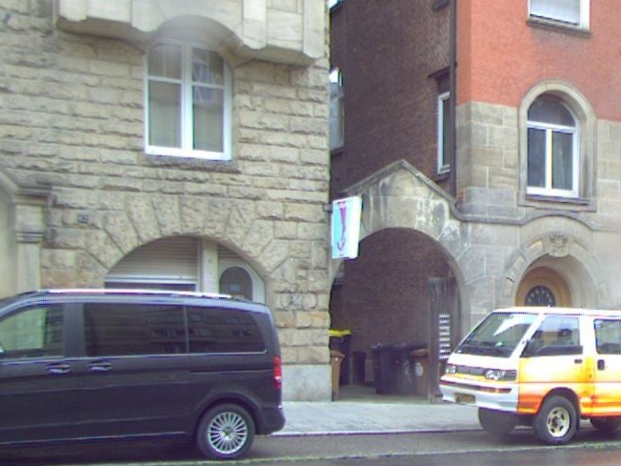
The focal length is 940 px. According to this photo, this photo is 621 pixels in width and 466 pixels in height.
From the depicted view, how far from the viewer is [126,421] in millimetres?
10832

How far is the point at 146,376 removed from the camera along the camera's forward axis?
10830mm

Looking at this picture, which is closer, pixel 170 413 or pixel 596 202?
pixel 170 413

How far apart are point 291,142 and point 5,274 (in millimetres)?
5128

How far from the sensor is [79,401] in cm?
1061

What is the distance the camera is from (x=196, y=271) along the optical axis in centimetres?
1643

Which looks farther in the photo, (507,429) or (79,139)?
(79,139)

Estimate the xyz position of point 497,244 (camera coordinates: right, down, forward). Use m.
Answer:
(3.71, 0.19, 18.42)

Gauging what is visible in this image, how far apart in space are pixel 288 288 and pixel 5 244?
14.8 ft

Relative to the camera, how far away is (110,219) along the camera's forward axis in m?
15.6

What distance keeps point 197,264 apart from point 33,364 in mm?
6125

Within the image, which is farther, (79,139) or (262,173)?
(262,173)

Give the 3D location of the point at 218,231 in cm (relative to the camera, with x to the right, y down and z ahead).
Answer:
(-150, 0, 1628)

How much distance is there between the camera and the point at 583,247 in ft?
62.9

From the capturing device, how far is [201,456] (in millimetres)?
11045

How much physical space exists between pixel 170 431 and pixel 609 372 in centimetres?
655

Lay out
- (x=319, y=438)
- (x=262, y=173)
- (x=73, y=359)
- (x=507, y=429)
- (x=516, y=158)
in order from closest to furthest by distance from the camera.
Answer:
(x=73, y=359), (x=319, y=438), (x=507, y=429), (x=262, y=173), (x=516, y=158)

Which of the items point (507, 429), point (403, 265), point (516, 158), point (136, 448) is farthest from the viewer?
point (403, 265)

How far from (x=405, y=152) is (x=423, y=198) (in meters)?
2.88

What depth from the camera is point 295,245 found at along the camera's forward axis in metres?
16.8

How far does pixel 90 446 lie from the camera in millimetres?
11625

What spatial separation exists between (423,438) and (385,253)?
345 inches

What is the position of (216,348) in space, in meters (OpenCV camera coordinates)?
(-1.07, 1.30, 11.15)
